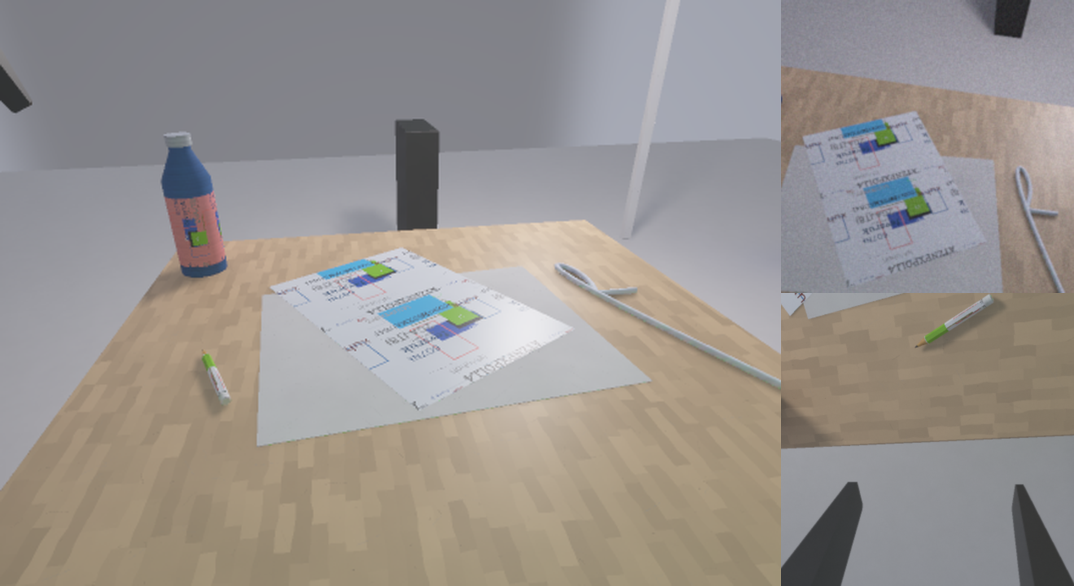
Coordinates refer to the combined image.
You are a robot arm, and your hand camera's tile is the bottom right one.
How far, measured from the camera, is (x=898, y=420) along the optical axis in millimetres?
397

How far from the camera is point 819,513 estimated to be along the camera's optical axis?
143.0 cm

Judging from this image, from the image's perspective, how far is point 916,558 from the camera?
1.34 metres

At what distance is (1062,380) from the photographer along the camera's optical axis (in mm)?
326

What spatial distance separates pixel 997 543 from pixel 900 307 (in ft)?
3.38

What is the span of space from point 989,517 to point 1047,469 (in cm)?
27.2

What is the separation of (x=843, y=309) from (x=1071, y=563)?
3.668ft

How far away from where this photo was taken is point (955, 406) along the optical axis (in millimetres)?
370

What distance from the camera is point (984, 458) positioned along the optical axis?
114.1cm

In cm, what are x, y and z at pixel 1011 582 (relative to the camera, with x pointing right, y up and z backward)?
(30.8, -52.9, -123.7)

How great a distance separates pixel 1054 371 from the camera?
32.7cm

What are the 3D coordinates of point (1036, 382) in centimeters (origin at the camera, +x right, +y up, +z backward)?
(11.0, 5.7, -33.6)

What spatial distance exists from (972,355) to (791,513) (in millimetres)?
1332

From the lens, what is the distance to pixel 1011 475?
112.5cm
